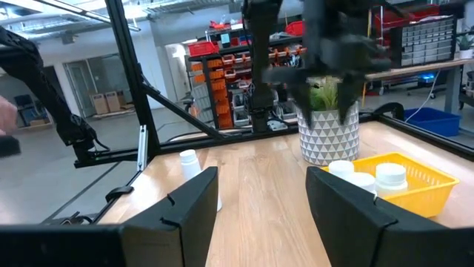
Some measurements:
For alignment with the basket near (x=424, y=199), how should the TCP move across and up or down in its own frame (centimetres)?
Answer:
In the end effector's frame, pointing the fingers straight at the basket near (x=424, y=199) calls for a shift of 23.1 cm right and 13.4 cm down.
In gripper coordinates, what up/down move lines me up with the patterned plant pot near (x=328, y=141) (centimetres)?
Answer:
The gripper's vertical error to the patterned plant pot near (x=328, y=141), expressed in its own frame, is 13.6 cm down.
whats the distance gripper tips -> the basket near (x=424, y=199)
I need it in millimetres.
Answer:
The fingertips are 314 mm from the basket near (x=424, y=199).
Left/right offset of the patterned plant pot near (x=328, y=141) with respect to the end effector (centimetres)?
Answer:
17.8 cm right to line up with the patterned plant pot near (x=328, y=141).
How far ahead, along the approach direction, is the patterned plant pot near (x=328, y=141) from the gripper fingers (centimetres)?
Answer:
Roughly 37.5 cm ahead of the tips.
